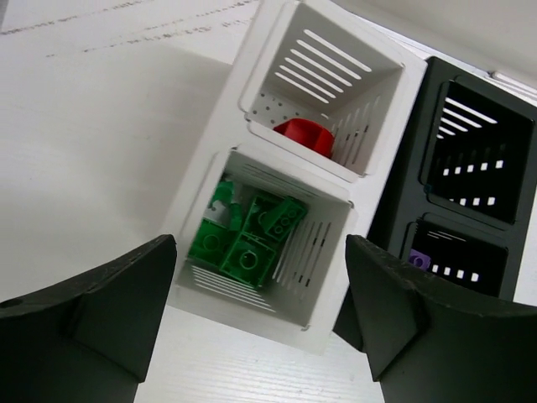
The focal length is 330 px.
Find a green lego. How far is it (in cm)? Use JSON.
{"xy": [282, 218], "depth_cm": 24.2}
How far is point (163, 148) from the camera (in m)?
0.282
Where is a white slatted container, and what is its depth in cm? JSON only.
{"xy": [310, 62], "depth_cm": 22.7}
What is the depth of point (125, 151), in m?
0.274
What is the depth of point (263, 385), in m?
0.303
